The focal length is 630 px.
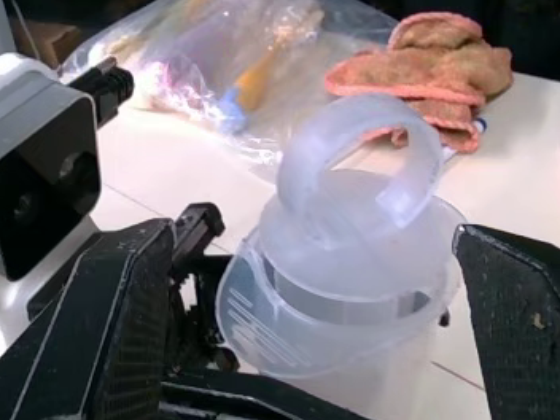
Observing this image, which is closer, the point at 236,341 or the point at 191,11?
the point at 236,341

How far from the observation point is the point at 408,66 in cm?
62.4

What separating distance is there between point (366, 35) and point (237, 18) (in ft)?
0.51

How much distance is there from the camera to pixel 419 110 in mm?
576

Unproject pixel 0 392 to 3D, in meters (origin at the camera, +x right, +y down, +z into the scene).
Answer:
(-0.028, 0.019, 0.061)

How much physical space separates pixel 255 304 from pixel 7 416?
0.09 meters

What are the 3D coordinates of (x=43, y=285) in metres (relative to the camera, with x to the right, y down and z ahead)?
(-0.063, 0.020, 0.163)

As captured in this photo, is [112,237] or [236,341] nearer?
[112,237]

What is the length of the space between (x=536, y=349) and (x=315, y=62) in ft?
2.10

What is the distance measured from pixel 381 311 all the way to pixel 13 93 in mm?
98

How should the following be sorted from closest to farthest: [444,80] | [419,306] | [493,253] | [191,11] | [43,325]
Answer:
1. [43,325]
2. [493,253]
3. [419,306]
4. [444,80]
5. [191,11]

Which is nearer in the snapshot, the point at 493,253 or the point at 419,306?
the point at 493,253

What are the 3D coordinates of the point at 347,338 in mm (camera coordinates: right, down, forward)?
(13, 25, 126)

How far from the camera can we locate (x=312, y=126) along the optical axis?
0.415ft

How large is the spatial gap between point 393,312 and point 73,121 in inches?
3.42

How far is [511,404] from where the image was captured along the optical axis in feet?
0.28

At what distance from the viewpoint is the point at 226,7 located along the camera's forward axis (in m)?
0.77

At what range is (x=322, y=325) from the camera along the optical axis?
12.7 cm

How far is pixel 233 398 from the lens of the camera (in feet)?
0.39

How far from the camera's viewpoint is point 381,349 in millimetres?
126

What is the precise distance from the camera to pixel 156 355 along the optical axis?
82mm

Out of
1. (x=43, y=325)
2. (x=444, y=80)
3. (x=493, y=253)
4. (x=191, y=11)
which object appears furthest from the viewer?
(x=191, y=11)
